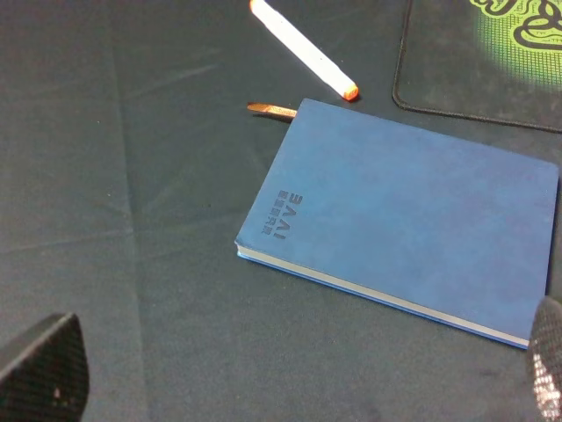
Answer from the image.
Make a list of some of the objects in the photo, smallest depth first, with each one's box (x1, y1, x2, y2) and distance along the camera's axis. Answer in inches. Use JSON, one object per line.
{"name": "blue notebook", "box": [235, 99, 558, 349], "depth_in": 14.9}
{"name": "black mouse pad", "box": [393, 0, 562, 132], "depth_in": 19.3}

